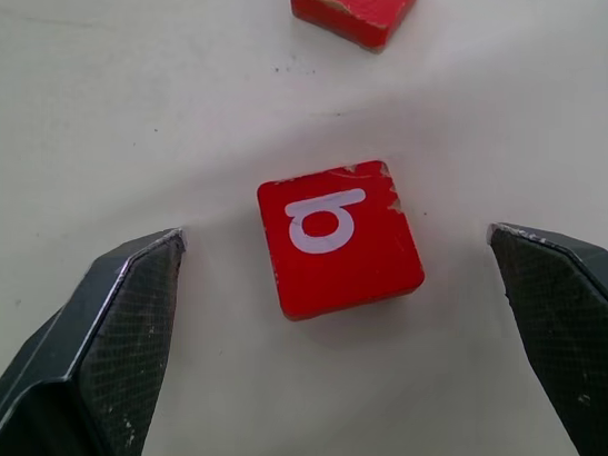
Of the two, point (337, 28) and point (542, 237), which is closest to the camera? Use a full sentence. Between point (337, 28) and point (542, 237), the one more in the foreground is point (542, 237).
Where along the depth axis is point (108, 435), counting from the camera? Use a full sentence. The distance from the camera to point (108, 435) is 6.3 centimeters.
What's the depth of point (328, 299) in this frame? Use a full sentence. The camera's distance to point (328, 299) comes out to 9.2 centimeters.
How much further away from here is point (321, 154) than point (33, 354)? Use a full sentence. The offset in depth of point (321, 154) relative to point (33, 354) is 5.7 centimeters.
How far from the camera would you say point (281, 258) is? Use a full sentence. The depth of point (281, 258) is 9.4 centimeters.
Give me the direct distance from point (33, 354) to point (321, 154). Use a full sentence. The direct distance between point (33, 354) and point (321, 154) works out to 7.9 centimeters.
